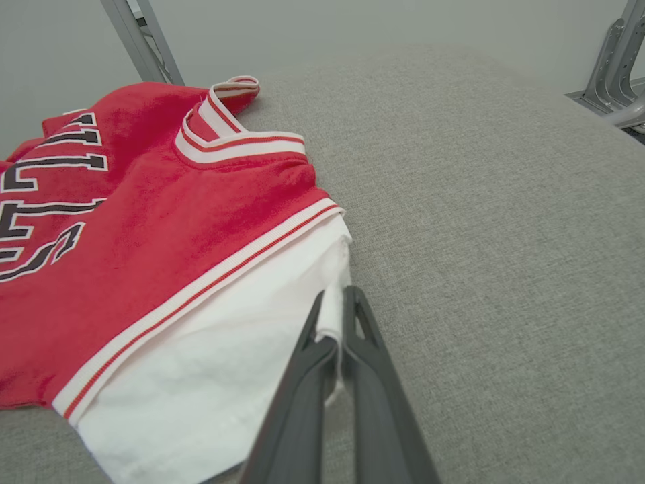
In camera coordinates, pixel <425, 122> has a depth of 260 mm.
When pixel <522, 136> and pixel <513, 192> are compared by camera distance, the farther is pixel <522, 136>.
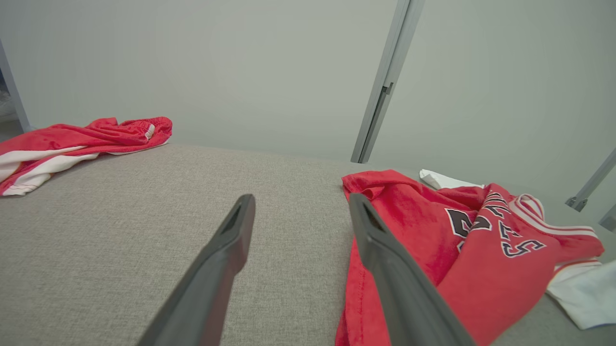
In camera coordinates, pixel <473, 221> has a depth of 315 mm.
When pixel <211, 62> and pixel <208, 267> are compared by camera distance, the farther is pixel <211, 62>.
